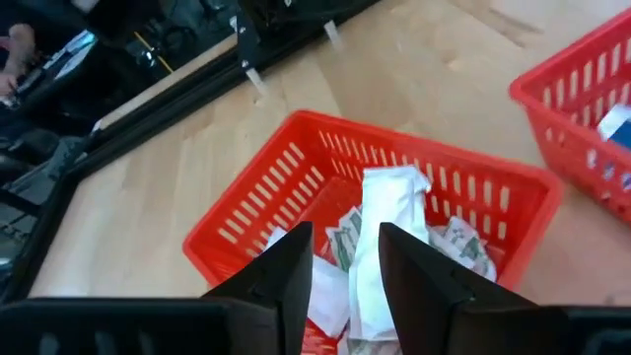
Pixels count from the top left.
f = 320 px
The estimated depth of pixel (563, 33) from the camera is 22.1 centimetres.
Looking through the camera, the white wrapped strip at (371, 271) is about 15.9 centimetres away.
Pixel (248, 106) lies at roughly 36.2 centimetres from the camera.
The distance between the lens and pixel (323, 101) is 30.3 centimetres.
